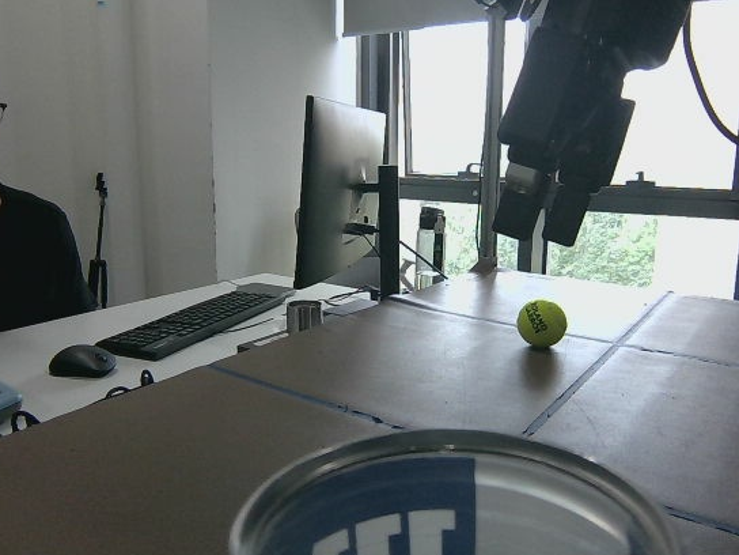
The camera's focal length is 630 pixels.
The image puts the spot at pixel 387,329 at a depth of 96.2 cm.
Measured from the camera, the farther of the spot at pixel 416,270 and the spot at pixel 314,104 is the spot at pixel 416,270.
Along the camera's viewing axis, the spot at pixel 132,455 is 57.6 cm out.
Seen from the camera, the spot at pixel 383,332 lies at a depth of 94.6 cm.
